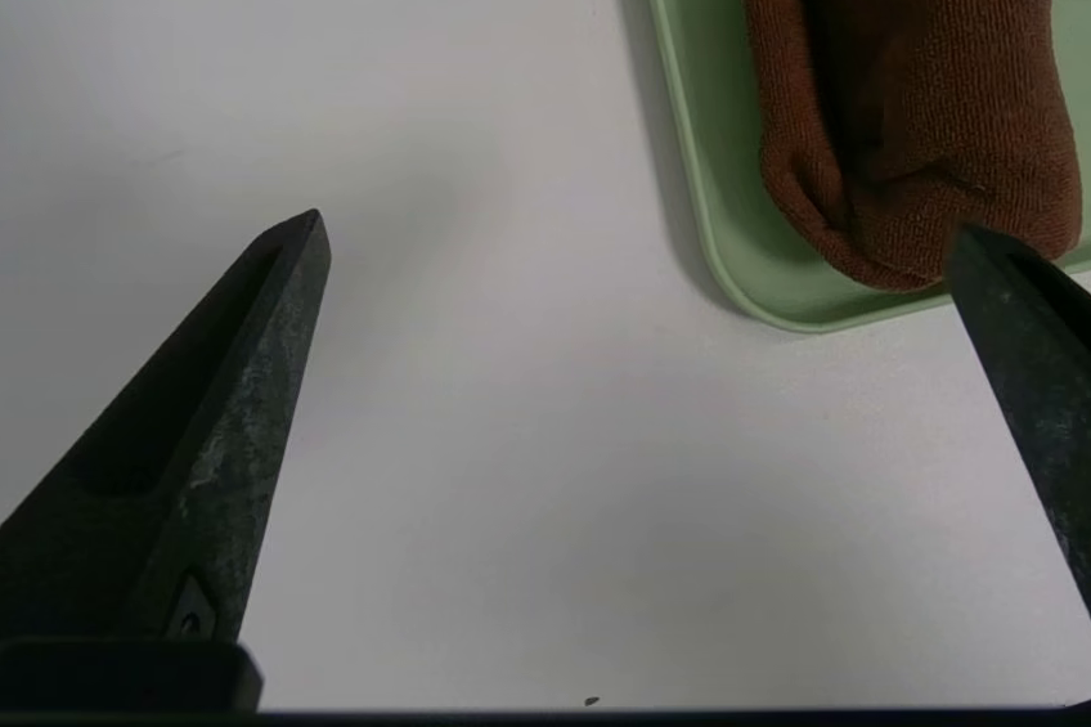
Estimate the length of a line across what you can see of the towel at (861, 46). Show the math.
True span ≈ 7.2 cm
Edge pixels: (753, 55), (1051, 31)
Apparent span = √((1051 - 753)² + (55 - 31)²) = 299 px
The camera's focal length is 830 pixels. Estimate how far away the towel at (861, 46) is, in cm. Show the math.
Depth = focal length × true span / apparent span = 830 × 7.2 / 299 = 20.0 cm
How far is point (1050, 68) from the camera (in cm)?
19.9
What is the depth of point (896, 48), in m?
0.21
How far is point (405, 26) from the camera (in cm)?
24.7
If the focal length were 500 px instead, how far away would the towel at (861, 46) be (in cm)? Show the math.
Depth = focal length × true span / apparent span = 500 × 7.2 / 299 = 12.0 cm
